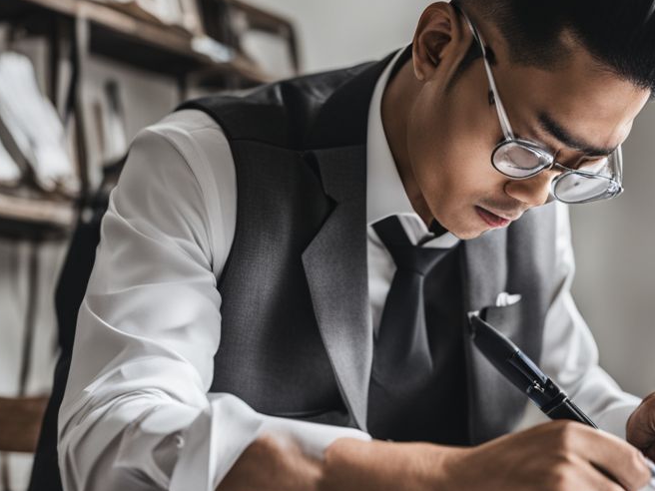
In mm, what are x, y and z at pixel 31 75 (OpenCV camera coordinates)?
(-651, -374, 2040)

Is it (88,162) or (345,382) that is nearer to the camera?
(345,382)

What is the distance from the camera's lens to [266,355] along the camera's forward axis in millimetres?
1125

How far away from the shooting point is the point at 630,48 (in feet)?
3.30

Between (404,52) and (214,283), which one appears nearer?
(214,283)

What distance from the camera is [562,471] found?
657 millimetres

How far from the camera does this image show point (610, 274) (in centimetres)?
396

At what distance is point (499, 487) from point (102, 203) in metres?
1.42

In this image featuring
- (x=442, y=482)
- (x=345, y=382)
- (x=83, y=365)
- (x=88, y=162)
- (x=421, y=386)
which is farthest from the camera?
(x=88, y=162)

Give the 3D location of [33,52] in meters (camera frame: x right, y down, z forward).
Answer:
(-0.70, -0.46, 2.22)

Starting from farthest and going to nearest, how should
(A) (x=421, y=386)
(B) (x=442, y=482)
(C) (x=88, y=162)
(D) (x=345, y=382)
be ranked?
(C) (x=88, y=162)
(A) (x=421, y=386)
(D) (x=345, y=382)
(B) (x=442, y=482)

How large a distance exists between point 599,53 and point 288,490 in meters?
0.62

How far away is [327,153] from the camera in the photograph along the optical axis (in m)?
1.21

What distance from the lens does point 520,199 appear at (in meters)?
1.12

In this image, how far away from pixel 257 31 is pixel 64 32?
832 millimetres

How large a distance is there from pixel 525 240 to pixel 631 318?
2.77m

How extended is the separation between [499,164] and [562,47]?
0.15m

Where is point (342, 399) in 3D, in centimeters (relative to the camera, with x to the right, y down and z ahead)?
(2, 20, 114)

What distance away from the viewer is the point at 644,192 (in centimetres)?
403

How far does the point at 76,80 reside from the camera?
2072 mm

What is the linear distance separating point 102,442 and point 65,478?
98 millimetres

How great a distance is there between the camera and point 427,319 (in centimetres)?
135

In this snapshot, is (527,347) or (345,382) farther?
(527,347)
